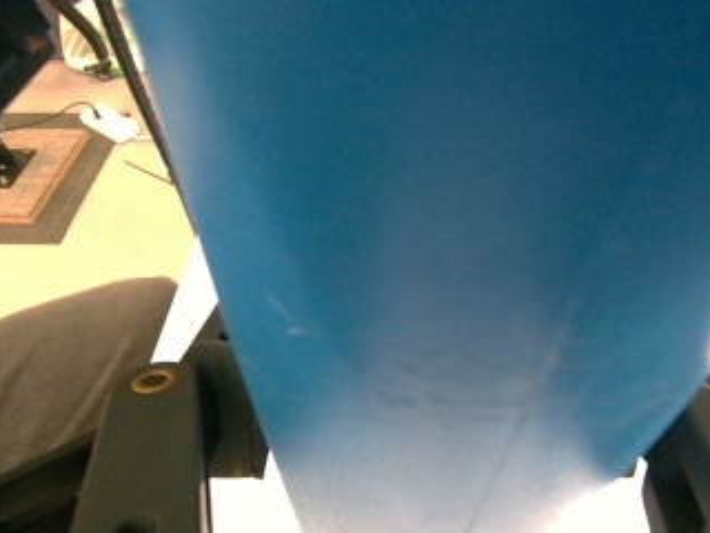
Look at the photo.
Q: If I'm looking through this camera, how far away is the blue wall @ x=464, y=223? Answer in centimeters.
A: Its depth is about 4.0cm.
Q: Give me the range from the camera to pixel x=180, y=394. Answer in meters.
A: It's 0.070m away.
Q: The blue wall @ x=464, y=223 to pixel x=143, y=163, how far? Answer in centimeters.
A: About 167.3cm apart.
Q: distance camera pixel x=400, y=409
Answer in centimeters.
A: It's 5.9cm away.
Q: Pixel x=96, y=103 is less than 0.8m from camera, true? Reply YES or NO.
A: NO.
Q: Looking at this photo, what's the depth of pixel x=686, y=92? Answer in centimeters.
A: 3.2cm or so.
